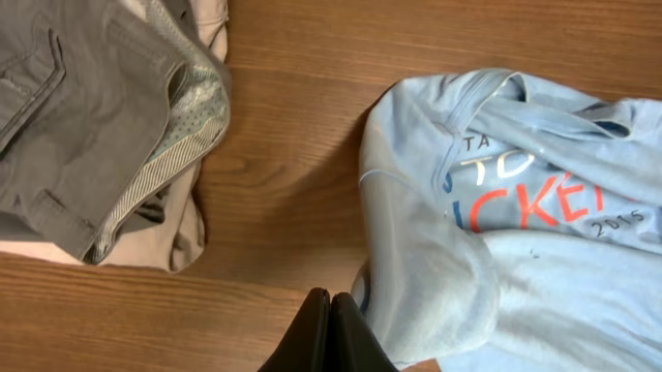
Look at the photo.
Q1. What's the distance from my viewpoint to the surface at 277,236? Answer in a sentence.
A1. That's 13.2 in.

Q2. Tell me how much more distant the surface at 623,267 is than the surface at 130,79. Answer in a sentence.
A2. Depth difference is 5.4 in.

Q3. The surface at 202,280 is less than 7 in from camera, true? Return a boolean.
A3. false

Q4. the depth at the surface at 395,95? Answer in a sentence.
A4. I'd estimate 12.8 in.

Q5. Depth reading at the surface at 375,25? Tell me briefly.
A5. 13.0 in from the camera.

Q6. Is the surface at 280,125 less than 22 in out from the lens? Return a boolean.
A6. true

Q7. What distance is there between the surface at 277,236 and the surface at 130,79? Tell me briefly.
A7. Around 7.3 in.

